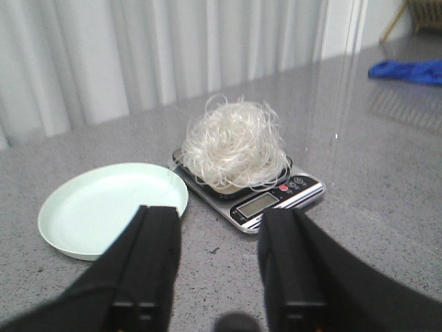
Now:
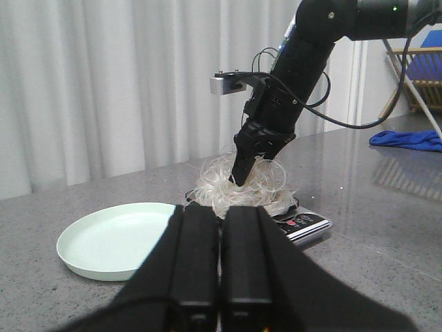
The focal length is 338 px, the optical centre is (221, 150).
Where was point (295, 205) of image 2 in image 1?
[288, 167]
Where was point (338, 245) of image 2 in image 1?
[330, 211]
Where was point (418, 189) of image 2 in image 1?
[415, 136]
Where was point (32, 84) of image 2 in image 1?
out of view
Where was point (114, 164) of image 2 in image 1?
[95, 110]
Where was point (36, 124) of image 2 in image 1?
[1, 71]
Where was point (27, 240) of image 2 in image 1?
[8, 209]
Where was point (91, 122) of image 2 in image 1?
[63, 65]
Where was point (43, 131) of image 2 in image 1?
[10, 79]
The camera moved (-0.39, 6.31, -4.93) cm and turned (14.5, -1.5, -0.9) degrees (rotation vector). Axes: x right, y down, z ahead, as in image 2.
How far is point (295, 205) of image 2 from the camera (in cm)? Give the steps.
In image 1: (288, 167)
Lens distortion: small
Without the rotation = (288, 167) rotated by (-14.5, 1.5, 0.9) degrees = (300, 257)
Shift in y = 257 - 205 = 52 px
Pixels from centre = 257 - 150 = 107 px
Depth = (focal length · move down - pixels from centre · move ahead) / shift = (338 · 6.31 - 107 · (-4.93)) / 52 = (2132.78 - (-527.51)) / 52 = 2660.29 / 52 = 51.2 cm
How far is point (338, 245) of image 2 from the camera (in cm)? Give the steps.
In image 1: (330, 211)
Lens distortion: small
Without the rotation = (330, 211) rotated by (-14.5, 1.5, 0.9) degrees = (348, 309)
Shift in y = 309 - 245 = 64 px
Pixels from centre = 309 - 150 = 159 px
Depth = (focal length · move down - pixels from centre · move ahead) / shift = (338 · 6.31 - 159 · (-4.93)) / 64 = (2132.78 - (-783.87)) / 64 = 2916.65 / 64 = 45.6 cm
